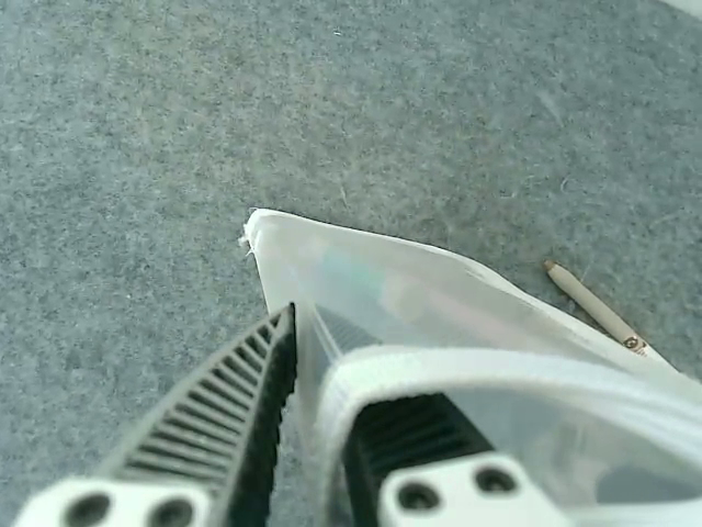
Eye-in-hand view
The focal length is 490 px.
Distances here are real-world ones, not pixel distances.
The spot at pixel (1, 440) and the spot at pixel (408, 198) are 250 mm apart.
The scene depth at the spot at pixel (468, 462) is 77 mm.
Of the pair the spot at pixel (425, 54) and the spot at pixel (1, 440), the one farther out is the spot at pixel (425, 54).
